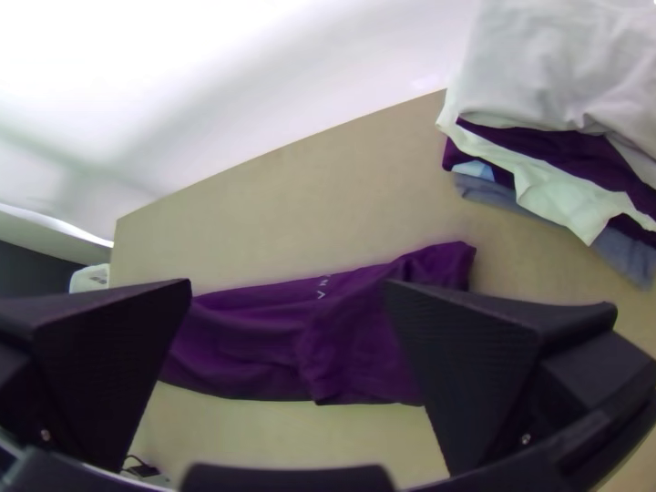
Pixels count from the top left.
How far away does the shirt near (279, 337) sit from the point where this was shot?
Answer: 40.4 centimetres
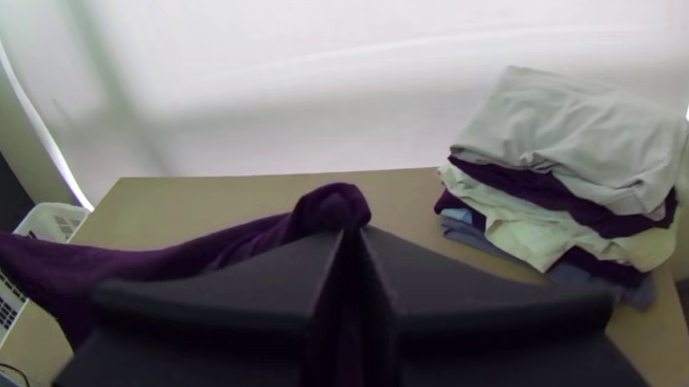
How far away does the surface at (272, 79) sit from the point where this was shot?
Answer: 66.3 centimetres
